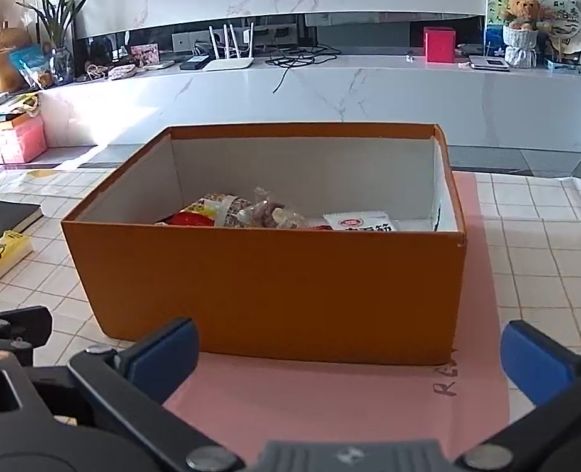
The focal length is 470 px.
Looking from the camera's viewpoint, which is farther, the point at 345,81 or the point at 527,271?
the point at 345,81

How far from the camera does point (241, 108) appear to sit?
182.0 centimetres

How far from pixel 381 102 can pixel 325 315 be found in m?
1.50

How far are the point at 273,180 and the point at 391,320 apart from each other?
24.3 cm

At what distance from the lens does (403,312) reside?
30.5 centimetres

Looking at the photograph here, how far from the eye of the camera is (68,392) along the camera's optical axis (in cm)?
8.3

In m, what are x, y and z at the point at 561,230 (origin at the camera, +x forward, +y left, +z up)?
(0.455, -0.295, 0.003)

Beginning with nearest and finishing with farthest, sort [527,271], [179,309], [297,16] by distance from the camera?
[179,309], [527,271], [297,16]

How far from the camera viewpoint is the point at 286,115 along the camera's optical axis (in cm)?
179.4

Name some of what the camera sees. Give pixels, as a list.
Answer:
- white packet (362, 221)

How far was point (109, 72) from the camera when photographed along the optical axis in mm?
1906

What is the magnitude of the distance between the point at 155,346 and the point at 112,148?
6.838 ft

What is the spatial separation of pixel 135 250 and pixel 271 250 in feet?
0.33

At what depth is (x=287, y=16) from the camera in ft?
5.99

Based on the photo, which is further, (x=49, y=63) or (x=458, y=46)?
(x=49, y=63)

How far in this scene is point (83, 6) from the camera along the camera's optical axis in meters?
1.97

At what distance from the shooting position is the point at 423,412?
294mm

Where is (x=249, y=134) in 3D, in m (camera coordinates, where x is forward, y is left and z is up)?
(0.483, 0.044, 0.106)
